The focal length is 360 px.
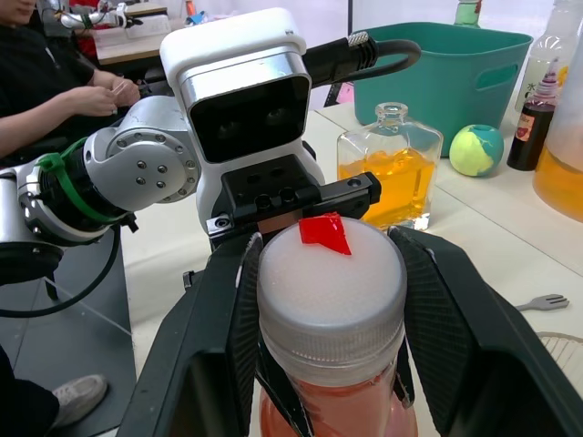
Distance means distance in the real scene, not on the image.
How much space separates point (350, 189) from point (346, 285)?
0.245ft

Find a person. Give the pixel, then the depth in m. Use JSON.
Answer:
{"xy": [55, 82], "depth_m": 1.001}

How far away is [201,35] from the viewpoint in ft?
0.359

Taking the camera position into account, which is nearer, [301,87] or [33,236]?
[301,87]

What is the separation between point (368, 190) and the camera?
0.497ft

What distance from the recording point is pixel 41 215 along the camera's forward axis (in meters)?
0.228

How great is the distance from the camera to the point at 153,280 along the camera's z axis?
0.357m

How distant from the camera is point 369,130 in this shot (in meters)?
0.347

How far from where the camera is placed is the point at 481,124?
50.8 cm

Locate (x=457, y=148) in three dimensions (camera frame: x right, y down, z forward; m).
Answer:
(0.218, -0.086, 0.467)

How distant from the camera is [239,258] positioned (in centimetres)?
8.3

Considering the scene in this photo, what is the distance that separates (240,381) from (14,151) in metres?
1.087

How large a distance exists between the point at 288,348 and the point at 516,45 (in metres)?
0.560

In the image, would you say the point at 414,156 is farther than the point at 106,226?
Yes

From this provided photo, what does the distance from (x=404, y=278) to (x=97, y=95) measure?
3.482 feet

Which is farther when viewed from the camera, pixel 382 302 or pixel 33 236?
pixel 33 236

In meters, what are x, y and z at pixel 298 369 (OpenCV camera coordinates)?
(0.002, 0.037, 0.085)

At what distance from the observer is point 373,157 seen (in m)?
0.339
